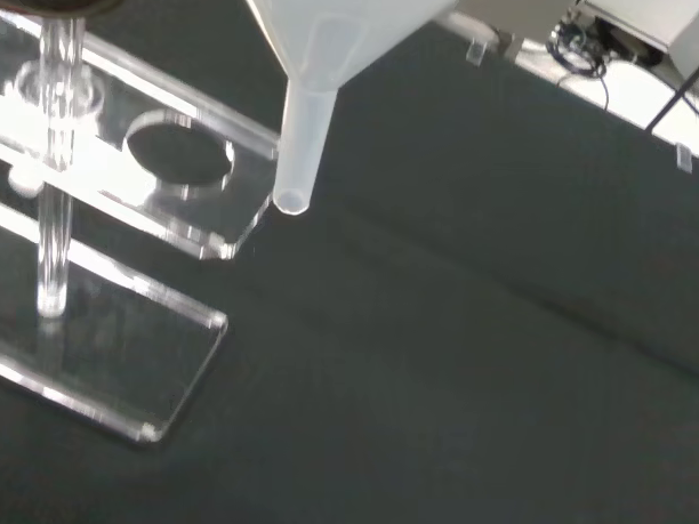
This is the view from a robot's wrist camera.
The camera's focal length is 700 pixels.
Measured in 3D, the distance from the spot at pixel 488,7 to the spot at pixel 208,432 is 1.613 metres.
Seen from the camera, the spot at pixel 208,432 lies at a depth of 0.425 metres.
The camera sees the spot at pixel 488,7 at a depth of 1.783 metres.
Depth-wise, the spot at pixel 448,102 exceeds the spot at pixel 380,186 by 0.108 metres.
